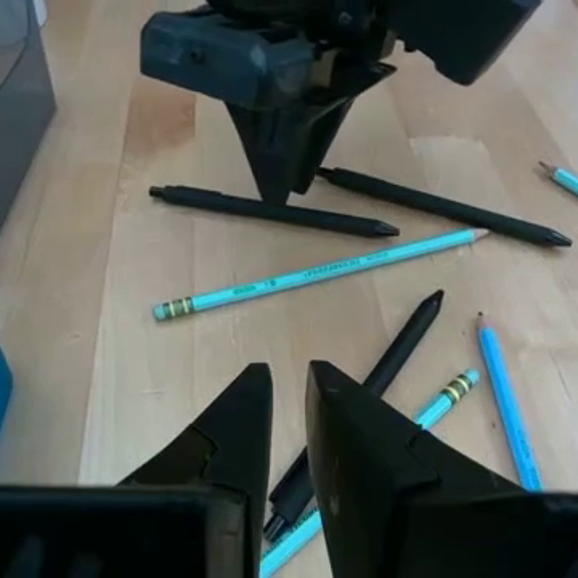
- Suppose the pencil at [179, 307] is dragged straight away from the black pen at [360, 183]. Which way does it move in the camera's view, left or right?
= left
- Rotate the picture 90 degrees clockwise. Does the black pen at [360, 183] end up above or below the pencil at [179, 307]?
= below
